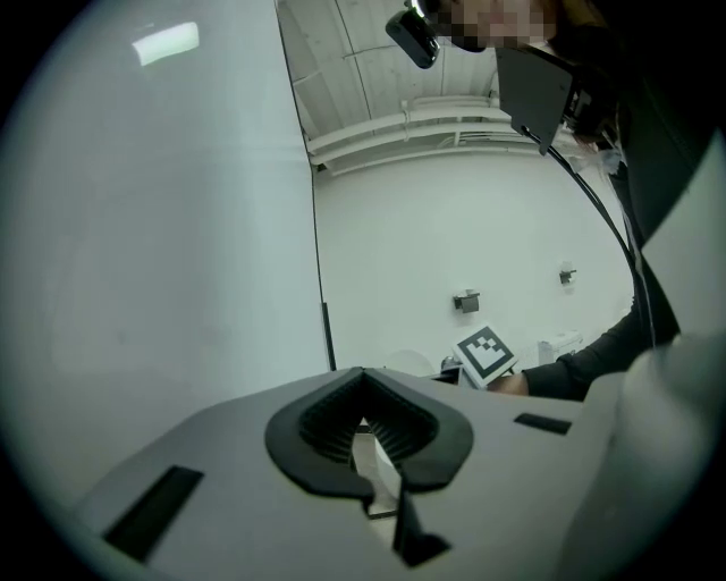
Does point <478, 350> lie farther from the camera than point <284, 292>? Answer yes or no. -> No.
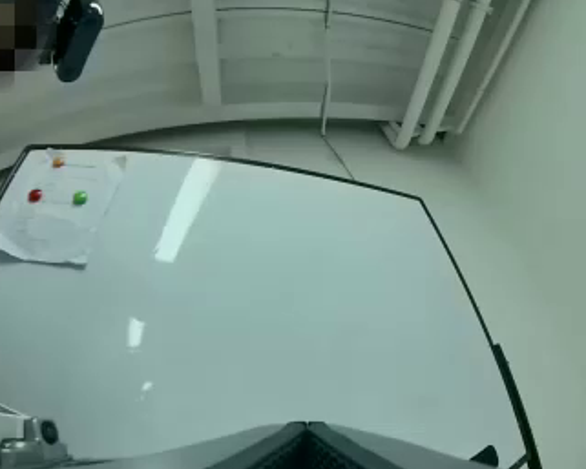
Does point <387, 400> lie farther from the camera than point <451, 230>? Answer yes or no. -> No.
